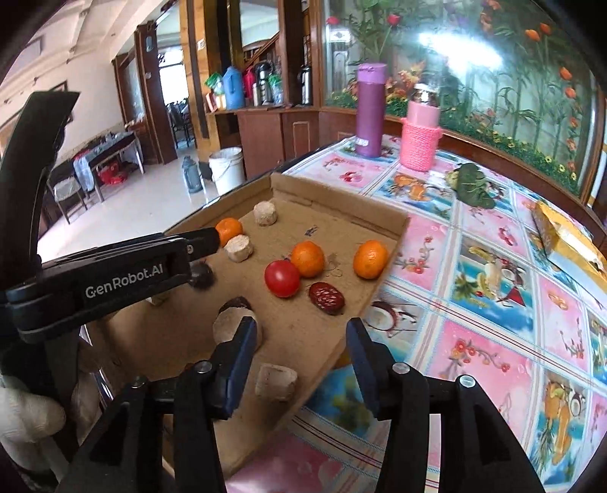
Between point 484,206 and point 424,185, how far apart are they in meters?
0.125

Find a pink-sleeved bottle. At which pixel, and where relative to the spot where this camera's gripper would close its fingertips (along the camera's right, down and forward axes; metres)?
(420, 133), offset (0.232, -0.285, 0.227)

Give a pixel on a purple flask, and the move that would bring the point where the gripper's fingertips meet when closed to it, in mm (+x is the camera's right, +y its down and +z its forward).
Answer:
(371, 110), offset (147, -350, 264)

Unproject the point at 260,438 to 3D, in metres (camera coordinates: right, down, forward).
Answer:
(-0.026, 0.115, 0.118)

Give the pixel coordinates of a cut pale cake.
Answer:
(276,381)

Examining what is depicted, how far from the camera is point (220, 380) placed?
2.81 inches

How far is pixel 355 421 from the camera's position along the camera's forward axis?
0.127 metres

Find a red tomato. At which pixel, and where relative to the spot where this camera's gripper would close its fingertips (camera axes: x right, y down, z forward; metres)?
[282,278], offset (-0.015, -0.023, 0.057)

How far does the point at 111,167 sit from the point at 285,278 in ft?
13.966

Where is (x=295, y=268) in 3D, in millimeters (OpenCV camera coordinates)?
(-4, 6, 194)

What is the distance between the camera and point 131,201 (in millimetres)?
2124

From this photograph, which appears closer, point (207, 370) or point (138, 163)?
point (207, 370)

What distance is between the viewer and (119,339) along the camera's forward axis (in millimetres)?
164

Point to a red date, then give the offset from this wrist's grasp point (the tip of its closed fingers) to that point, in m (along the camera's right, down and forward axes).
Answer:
(326, 298), offset (0.020, -0.008, 0.051)

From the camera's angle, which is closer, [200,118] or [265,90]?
[265,90]

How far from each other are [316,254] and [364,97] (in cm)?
39.5

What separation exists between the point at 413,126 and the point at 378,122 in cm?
8.4

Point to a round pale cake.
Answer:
(230, 326)

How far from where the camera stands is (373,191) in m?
0.341

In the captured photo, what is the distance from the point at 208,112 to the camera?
5.188ft

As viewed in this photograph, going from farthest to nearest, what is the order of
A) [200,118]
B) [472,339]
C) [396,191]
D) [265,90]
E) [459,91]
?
[200,118], [265,90], [459,91], [396,191], [472,339]

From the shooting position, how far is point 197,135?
6.259ft

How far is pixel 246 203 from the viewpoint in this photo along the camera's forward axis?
30.1 centimetres
